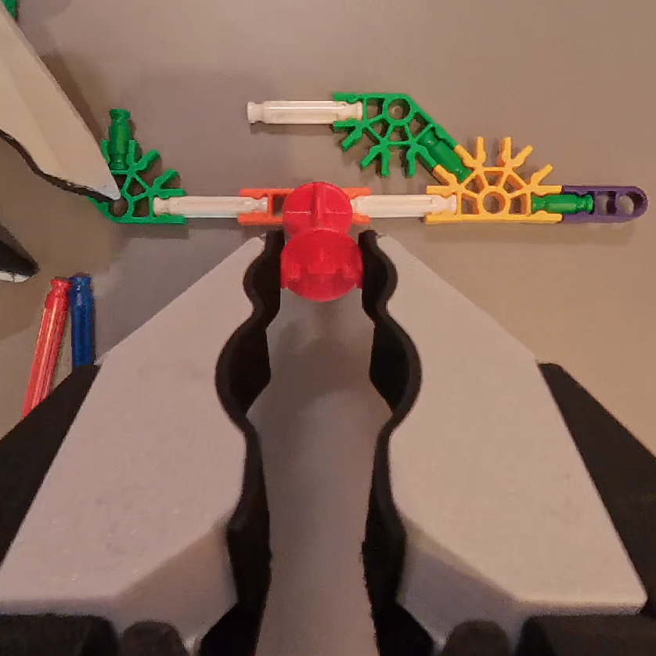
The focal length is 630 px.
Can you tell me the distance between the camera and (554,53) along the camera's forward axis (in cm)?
18.3

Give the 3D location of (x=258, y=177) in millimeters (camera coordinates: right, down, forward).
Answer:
(-21, -45, 185)

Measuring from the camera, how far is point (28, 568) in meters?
0.066

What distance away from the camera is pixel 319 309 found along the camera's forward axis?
7.38 inches

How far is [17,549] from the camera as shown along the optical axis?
2.68 inches

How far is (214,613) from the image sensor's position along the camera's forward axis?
77 mm

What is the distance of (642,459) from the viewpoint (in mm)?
80

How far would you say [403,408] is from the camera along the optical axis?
0.093 metres

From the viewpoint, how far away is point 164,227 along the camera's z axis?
0.609 ft

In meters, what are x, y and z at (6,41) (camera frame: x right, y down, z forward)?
(-0.068, -0.061, 0.129)

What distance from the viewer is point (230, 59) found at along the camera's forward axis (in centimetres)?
18.3
